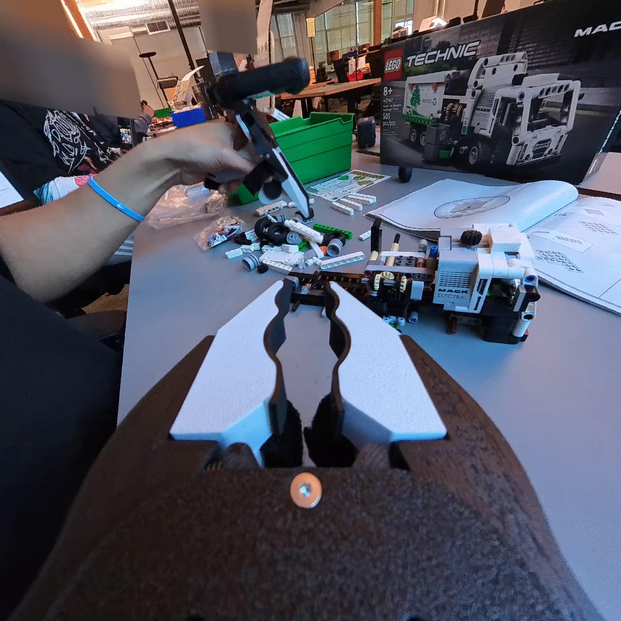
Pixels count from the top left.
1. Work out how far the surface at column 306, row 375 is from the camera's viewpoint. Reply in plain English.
The distance from the camera to the surface at column 306, row 375 is 20.9 centimetres.
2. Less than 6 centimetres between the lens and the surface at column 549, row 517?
no
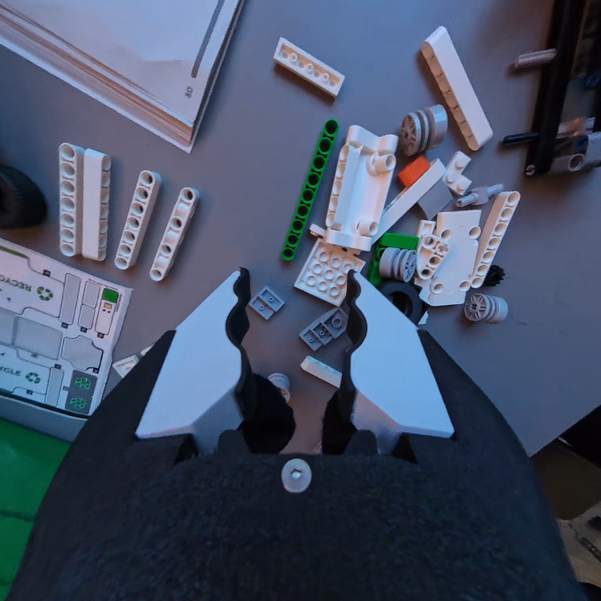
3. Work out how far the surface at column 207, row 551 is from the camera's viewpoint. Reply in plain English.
The distance from the camera to the surface at column 207, row 551 is 4.1 centimetres.
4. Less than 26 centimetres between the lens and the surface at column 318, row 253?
yes
